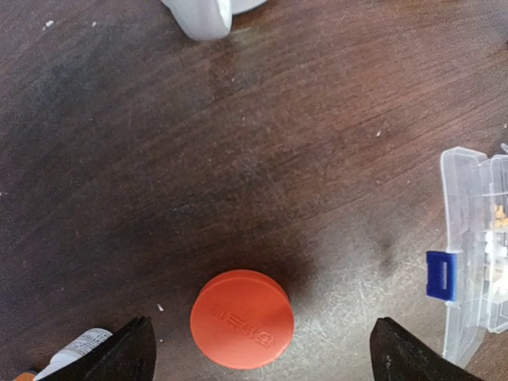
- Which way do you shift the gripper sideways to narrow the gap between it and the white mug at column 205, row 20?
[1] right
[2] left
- 2
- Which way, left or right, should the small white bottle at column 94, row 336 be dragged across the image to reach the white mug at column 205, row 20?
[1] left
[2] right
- 2
